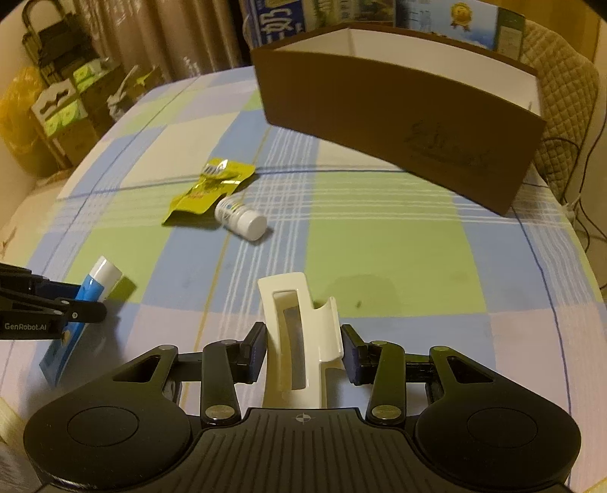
From the camera, how far is the tube seen at (90, 290) in m? Number only.
0.199
Say which is nearer to the lens: the brown open box seen at (398, 125) or the surface at (542, 325).
surface at (542, 325)
How much distance lies between the surface at (373, 305) and the brown open box seen at (398, 125), point to point in m? Number only.
0.181
Depth to the surface at (373, 305), please. In m, please. Number only.
0.205
how far past the surface at (477, 306) is the surface at (455, 214), depth-wise
In m, please. Number only.
0.058
Please tell me the depth of the surface at (286, 391) as seen from the camera. In m, please. Number only.
0.122
The surface at (538, 210) — depth in m? Number only.
0.238
